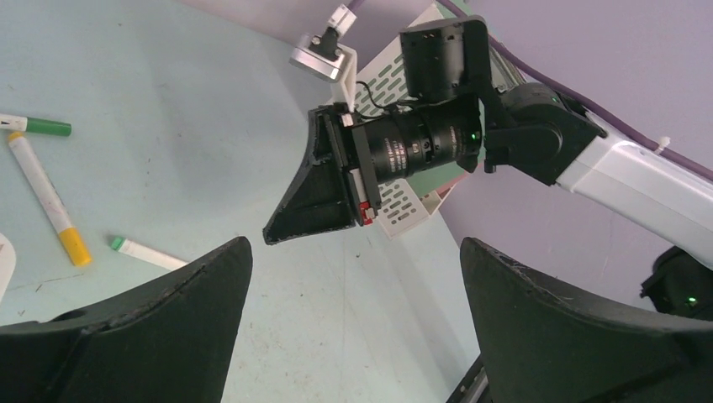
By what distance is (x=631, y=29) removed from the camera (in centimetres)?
66.5

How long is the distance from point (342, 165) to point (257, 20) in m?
0.490

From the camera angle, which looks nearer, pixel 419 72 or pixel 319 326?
pixel 419 72

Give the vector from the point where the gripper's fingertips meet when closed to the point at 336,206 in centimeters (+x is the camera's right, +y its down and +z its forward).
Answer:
(-1.7, -1.4, 15.9)

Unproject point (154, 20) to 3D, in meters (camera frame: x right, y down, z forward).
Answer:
(-0.274, -0.245, 0.481)

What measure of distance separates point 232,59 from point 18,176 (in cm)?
35.2

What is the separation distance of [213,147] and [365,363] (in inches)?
13.14

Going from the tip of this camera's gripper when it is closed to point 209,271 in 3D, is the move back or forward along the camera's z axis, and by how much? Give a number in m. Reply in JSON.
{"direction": "back", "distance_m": 0.042}

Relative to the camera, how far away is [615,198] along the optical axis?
0.957ft

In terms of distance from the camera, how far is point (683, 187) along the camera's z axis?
27.8cm

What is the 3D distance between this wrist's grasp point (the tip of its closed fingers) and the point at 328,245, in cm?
37.1

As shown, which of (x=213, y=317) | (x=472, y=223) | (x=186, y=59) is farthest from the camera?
(x=472, y=223)

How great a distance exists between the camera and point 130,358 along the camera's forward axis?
2.79 inches

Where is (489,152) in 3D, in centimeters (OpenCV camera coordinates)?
(10.5, -4.0, 28.8)

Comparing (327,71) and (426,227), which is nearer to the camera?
(327,71)

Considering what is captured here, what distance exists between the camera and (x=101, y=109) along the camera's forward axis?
365 millimetres

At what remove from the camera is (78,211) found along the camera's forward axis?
1.003 ft

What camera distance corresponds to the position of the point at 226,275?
0.120 meters

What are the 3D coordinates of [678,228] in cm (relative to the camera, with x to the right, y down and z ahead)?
(26.2, 2.1, 29.3)

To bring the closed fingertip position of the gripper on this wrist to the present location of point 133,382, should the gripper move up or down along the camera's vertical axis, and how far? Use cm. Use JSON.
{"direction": "down", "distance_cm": 1.8}

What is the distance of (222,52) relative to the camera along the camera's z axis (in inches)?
21.73

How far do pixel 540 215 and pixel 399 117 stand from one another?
2.013 ft

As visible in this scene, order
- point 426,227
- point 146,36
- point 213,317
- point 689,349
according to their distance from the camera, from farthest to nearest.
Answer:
point 426,227, point 146,36, point 213,317, point 689,349

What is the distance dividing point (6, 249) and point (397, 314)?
462mm

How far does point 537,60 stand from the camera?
2.483ft

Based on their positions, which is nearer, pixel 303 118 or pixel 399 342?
pixel 399 342

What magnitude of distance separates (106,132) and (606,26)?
2.762ft
